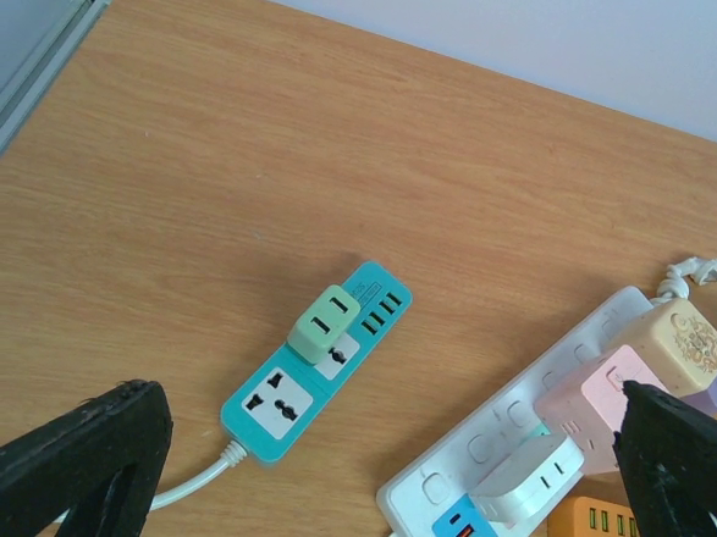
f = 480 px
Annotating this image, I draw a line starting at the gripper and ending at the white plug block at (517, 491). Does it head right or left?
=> right
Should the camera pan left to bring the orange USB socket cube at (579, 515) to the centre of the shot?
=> no
